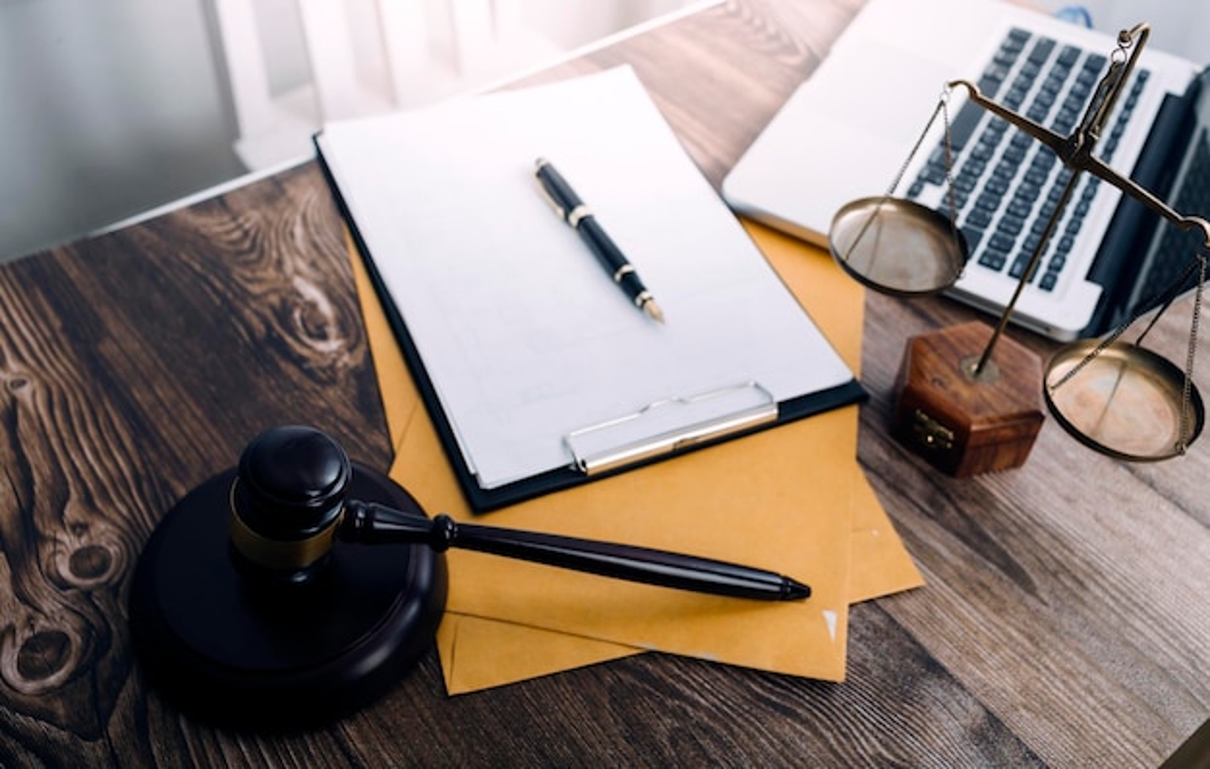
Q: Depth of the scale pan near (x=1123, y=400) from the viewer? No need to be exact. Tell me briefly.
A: From where the picture was taken, the scale pan near (x=1123, y=400) is about 92 centimetres away.
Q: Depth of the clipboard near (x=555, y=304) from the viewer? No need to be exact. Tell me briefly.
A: From where the picture was taken, the clipboard near (x=555, y=304) is about 106 centimetres away.
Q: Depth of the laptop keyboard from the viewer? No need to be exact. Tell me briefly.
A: From where the picture was taken, the laptop keyboard is about 114 centimetres away.
